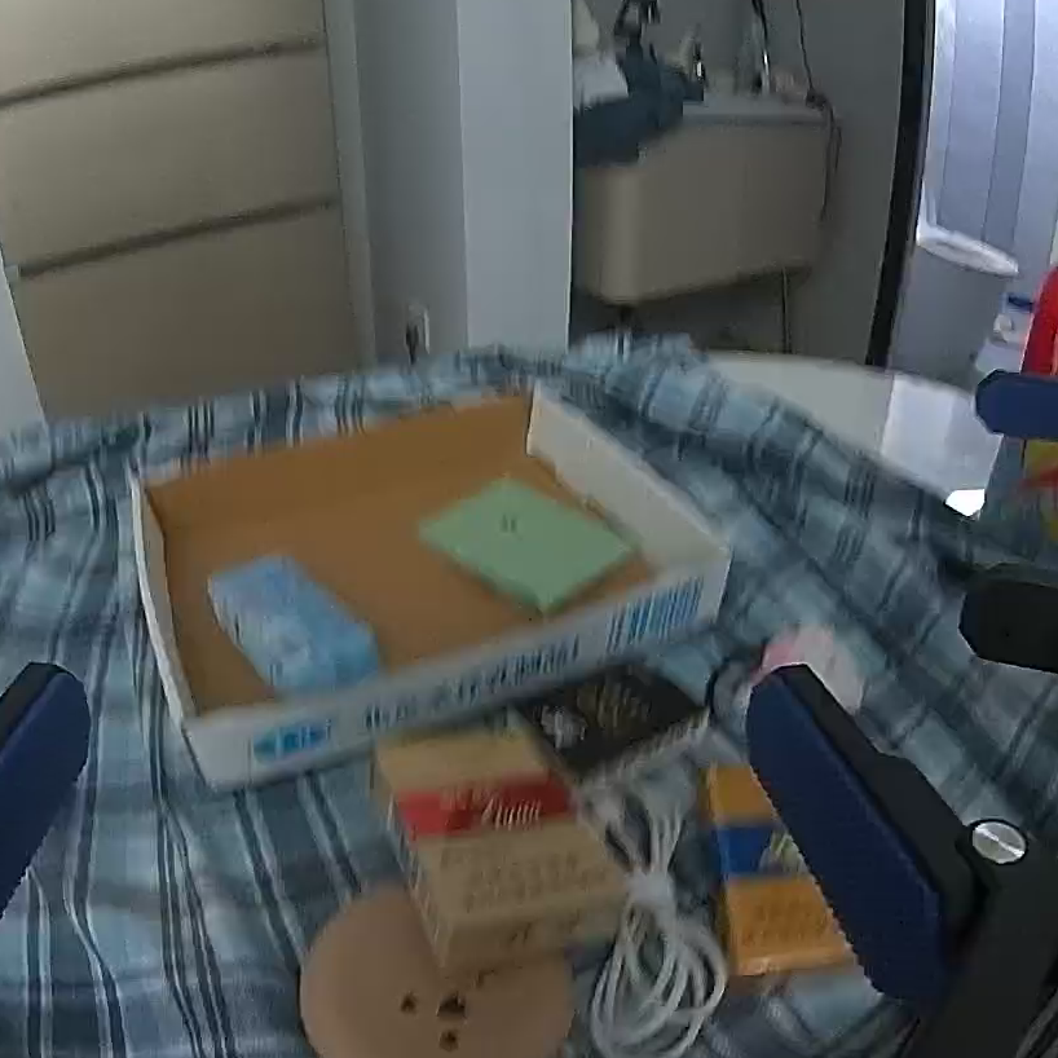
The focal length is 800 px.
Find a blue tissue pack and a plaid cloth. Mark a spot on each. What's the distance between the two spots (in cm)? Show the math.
Blue tissue pack: pixel (300, 639), depth ≈ 31.4 cm
Plaid cloth: pixel (128, 1036), depth ≈ 18.4 cm
Difference in the image plane ≈ 11.3 cm
Depth difference = 31.4 - 18.4 = 13.0 cm
Straight-line distance = √(difference in the image plane² + depth difference²) = √(11.3² + 13.0²) = 17.2 cm
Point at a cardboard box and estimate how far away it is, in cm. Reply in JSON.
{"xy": [343, 505], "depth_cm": 44.0}
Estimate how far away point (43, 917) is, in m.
0.22
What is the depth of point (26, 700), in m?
0.09
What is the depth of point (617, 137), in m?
1.40
